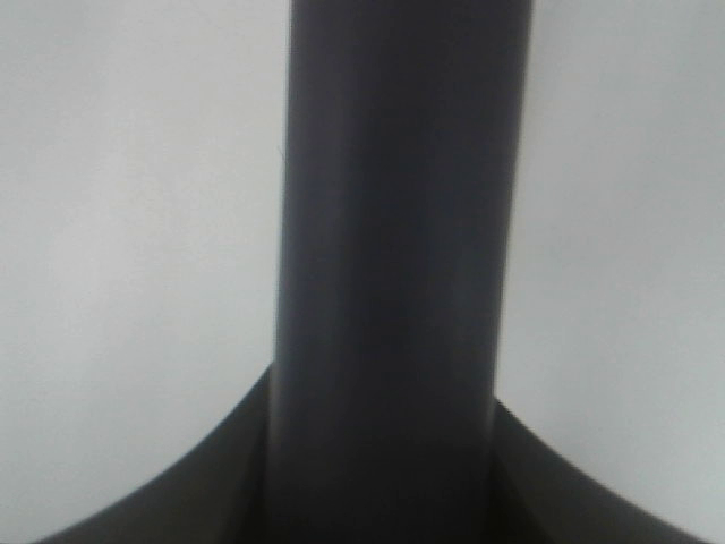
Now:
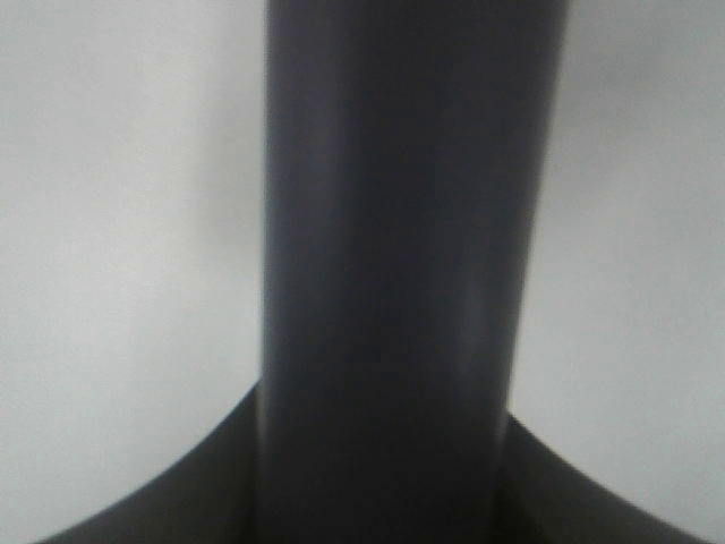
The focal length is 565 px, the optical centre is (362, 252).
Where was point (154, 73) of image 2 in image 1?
[11, 117]
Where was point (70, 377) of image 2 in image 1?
out of view
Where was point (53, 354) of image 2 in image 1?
out of view
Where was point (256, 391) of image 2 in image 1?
on the gripper
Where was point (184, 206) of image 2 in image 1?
[29, 207]
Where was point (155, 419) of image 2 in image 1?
[3, 380]
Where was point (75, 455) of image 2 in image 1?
out of view
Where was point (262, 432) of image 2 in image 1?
on the gripper
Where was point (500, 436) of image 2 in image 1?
on the gripper
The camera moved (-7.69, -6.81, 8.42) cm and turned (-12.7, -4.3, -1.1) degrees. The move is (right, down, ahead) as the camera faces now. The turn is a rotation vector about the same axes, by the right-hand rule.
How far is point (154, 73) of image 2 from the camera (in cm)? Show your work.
In image 1: (11, 117)
Lens distortion: small
Corrected for the turn = (11, 117) rotated by (12.7, 4.3, 1.1) degrees = (46, -23)
Parallax in x = 46 - 154 = -108 px
Pixels from centre = 46 - 362 = -316 px
Depth = (focal length * move right - pixels from centre * move ahead) / parallax = (565 * (-7.69) - (-316) * 8.42) / (-108) = (-4344.85 - (-2660.72)) / (-108) = -1684.13 / (-108) = 15.6 cm
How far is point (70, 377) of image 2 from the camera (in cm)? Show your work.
In image 1: out of view, so can't triangulate
Depth: about 20.5 cm
